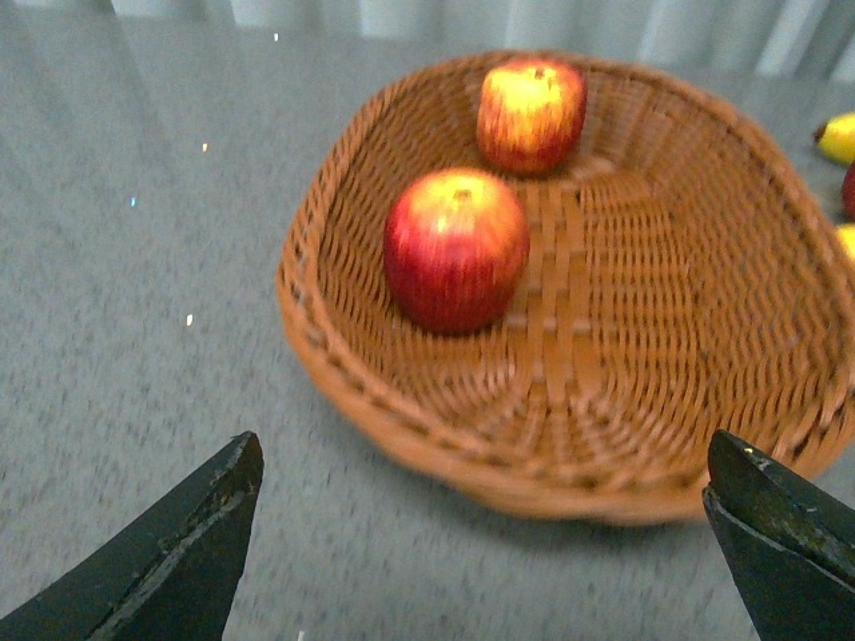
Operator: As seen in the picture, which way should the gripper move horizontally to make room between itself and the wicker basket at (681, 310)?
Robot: Left.
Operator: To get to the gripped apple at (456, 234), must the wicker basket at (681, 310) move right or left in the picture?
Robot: Left.
